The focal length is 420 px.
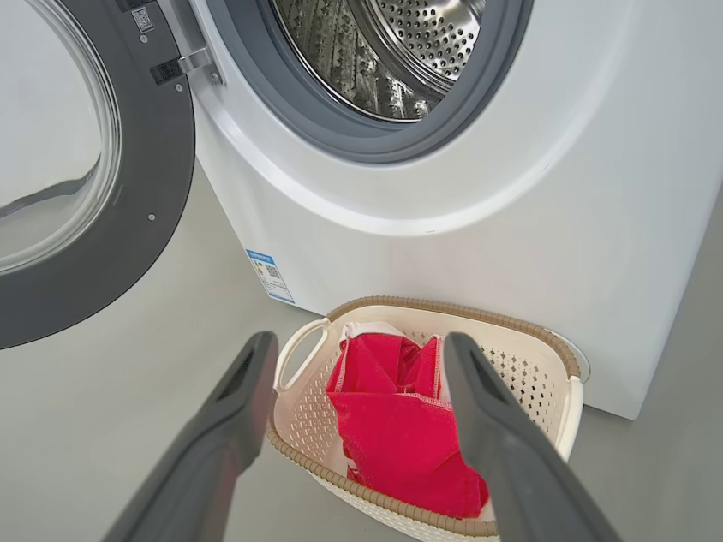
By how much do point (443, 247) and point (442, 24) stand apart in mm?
370

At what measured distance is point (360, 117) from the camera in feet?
1.52

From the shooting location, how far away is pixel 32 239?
383 millimetres

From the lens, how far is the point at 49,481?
56.1cm

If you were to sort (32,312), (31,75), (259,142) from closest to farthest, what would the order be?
(31,75) → (32,312) → (259,142)

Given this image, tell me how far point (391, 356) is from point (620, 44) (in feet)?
1.01

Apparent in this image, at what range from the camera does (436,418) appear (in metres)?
0.37

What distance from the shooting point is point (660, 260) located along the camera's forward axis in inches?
12.01

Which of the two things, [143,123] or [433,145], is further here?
[143,123]

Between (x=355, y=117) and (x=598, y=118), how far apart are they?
0.850 ft

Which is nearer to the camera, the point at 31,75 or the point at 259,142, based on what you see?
the point at 31,75

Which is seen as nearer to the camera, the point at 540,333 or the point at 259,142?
the point at 540,333

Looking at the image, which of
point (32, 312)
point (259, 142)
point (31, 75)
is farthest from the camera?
point (259, 142)

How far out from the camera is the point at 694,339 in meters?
0.49

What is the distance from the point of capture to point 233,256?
86.7 cm

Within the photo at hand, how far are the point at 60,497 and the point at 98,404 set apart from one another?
0.485 feet

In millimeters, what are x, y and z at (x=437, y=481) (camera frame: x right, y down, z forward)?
(62, 174, 347)

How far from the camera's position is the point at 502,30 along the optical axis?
0.923ft

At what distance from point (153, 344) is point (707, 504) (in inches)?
30.19

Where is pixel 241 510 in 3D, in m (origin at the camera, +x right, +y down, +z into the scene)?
(-0.135, 0.271, 0.464)

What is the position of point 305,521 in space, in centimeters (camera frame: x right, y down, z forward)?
(-6.0, 26.7, 44.2)

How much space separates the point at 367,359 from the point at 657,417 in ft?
1.01

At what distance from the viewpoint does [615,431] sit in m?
0.44
